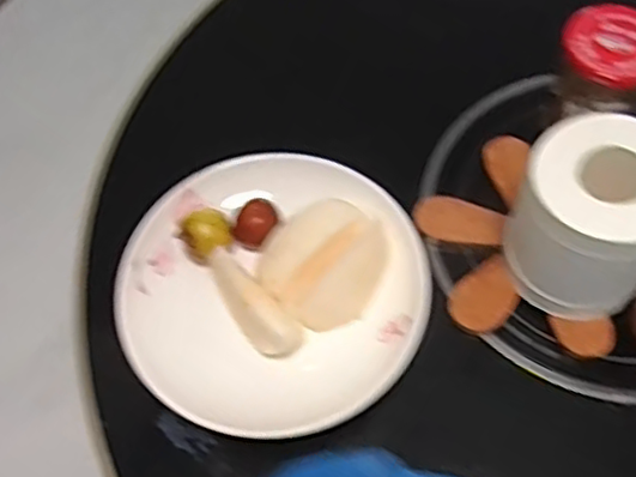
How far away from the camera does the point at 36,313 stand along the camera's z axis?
59.0 centimetres

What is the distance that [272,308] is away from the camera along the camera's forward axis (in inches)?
18.73

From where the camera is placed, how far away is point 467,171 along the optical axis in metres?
0.58

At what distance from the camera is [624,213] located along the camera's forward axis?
0.42m

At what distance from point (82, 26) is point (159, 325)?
399 mm

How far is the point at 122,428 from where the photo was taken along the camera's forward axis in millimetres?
493

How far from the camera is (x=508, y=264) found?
515mm

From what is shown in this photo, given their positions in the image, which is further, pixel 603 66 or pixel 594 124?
pixel 603 66

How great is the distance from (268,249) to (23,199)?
0.859 feet

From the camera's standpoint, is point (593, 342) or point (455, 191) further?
point (455, 191)

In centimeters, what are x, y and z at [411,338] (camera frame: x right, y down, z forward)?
(6.0, 6.5, 47.9)

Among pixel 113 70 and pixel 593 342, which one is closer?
pixel 593 342

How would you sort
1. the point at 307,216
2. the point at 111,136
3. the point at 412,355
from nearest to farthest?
the point at 412,355, the point at 307,216, the point at 111,136

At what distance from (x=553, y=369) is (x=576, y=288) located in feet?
0.19

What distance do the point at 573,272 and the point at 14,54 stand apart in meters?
0.57

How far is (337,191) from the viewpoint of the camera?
54.3 centimetres

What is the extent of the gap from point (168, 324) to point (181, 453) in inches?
3.40

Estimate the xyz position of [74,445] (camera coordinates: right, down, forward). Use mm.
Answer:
(-187, 159, 562)

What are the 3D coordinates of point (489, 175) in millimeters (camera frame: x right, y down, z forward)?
(129, -47, 560)

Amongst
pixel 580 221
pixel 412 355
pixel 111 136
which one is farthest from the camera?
pixel 111 136

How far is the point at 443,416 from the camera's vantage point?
1.709 ft

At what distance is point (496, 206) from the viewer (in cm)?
56.1

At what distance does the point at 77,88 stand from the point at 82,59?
3.9 centimetres
